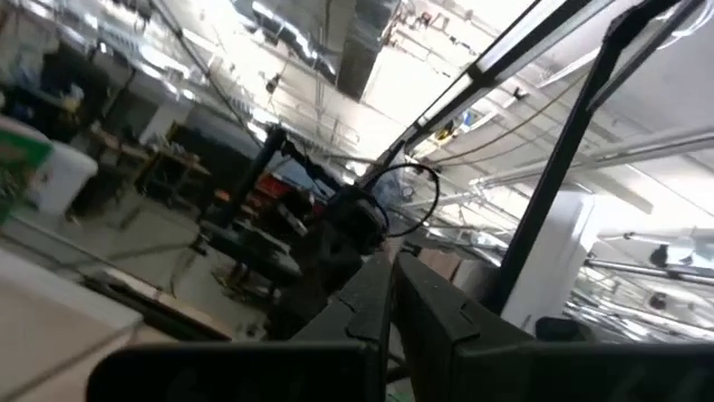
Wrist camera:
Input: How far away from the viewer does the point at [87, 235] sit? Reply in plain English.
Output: Somewhere near 11.2 ft.
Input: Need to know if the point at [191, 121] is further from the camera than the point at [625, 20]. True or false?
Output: True
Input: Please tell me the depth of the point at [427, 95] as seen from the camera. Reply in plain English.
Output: Maybe 12.6 ft.
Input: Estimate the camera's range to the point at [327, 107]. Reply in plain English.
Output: About 16.6 ft.
